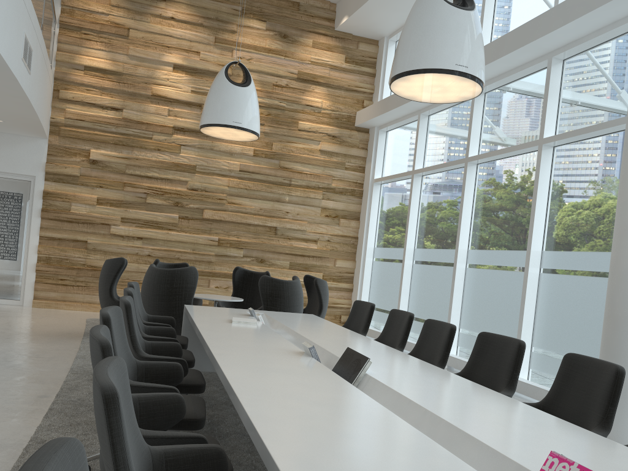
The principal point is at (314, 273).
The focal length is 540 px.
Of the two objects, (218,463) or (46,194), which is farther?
(46,194)

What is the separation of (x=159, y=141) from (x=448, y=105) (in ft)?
17.7

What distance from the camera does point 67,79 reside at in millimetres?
9958

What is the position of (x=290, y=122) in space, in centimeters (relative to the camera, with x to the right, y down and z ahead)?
(-48, -305, 1105)

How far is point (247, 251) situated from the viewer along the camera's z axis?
11.0 m

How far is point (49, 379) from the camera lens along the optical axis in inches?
201

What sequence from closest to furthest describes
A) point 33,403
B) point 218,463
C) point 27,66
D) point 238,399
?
point 218,463 < point 238,399 < point 33,403 < point 27,66

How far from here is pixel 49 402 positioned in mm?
4414

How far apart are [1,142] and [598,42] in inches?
376

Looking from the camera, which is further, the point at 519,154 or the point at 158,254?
the point at 158,254

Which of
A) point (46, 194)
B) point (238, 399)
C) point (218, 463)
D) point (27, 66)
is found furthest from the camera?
point (46, 194)

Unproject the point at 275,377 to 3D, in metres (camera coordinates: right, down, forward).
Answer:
(-0.20, 0.54, 2.81)

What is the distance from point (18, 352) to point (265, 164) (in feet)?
20.4

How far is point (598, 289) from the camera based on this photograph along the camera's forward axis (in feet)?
19.6

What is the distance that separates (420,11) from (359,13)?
19.9 feet

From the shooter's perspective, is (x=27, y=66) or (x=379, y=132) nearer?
(x=27, y=66)

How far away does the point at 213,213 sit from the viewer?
10.7 meters

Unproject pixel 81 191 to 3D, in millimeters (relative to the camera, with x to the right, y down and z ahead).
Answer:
(-4336, -1519, 10132)

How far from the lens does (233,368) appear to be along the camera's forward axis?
2934mm

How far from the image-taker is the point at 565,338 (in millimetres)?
6377

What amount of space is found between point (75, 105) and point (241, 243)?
13.0 ft

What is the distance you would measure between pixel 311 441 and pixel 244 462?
185cm

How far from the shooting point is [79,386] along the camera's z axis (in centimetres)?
495
